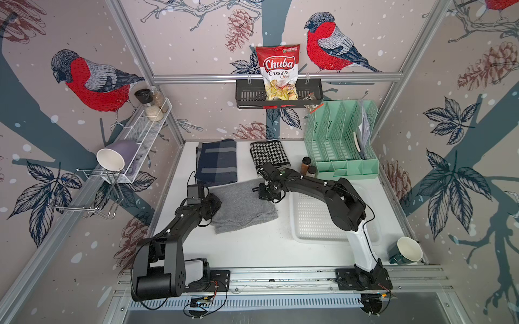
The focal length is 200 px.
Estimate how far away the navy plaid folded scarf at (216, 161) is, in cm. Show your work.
True size ≈ 23.2 cm
Opposite edges: (195, 161), (236, 161)
Size in pixels = 236 − 195 = 41 px
Distance from the camera = focal length × true size ÷ size in pixels = 200 × 23.2 ÷ 41 = 113.2 cm
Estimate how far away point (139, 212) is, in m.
0.89
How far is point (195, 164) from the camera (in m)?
1.12
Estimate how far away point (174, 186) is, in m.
1.04
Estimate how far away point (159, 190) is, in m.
1.05
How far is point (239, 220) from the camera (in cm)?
86.3
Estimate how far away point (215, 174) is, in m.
1.05
